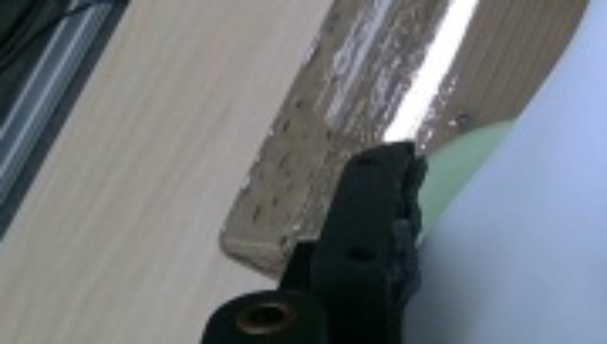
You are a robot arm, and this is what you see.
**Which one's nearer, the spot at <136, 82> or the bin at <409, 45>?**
The bin at <409, 45>

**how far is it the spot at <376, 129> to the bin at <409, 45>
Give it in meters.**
About 0.060 meters

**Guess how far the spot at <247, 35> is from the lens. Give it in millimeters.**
About 530 millimeters

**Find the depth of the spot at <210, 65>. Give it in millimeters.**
About 538 millimeters

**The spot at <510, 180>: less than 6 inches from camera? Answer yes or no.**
Yes

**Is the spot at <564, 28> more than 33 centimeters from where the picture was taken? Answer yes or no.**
Yes

